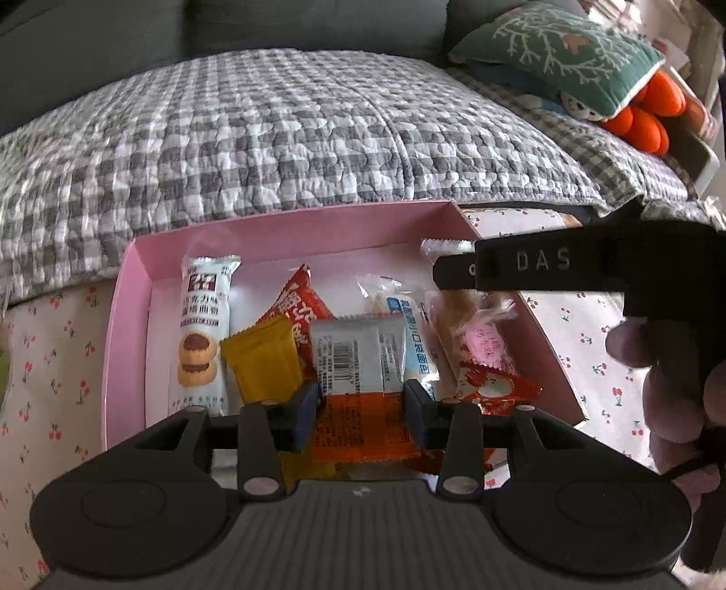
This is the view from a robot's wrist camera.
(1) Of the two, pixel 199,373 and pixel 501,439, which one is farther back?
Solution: In this photo, of pixel 199,373 and pixel 501,439, the more distant one is pixel 199,373.
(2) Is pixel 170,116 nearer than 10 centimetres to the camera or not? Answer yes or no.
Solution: No.
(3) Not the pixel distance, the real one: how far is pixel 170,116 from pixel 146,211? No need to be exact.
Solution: From pixel 170,116 to pixel 146,211 it is 12 centimetres.
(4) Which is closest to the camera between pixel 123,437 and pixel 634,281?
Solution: Weighing pixel 123,437 against pixel 634,281 for camera distance, the nearer is pixel 634,281.
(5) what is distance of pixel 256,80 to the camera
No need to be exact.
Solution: Pixel 256,80 has a depth from the camera of 36 centimetres.
